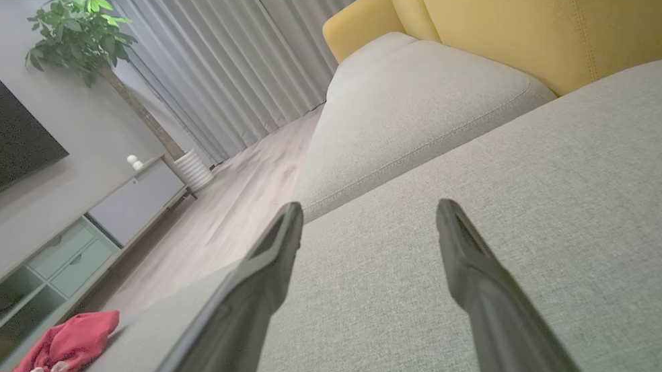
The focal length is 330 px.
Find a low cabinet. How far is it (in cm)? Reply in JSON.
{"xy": [68, 239], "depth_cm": 193.1}
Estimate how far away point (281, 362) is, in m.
0.26
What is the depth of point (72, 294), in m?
1.82
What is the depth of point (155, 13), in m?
3.38
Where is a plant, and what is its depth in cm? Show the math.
Pixel: (79, 30)
Edge pixels: (35, 67), (110, 14)
Size in the image = sqrt((110 - 35)^2 + (67 - 14)^2) = 92 px
Real size ≈ 73.6 cm
Depth = focal length * real size / size in the image = 330 * 73.6 / 92 = 264.0 cm
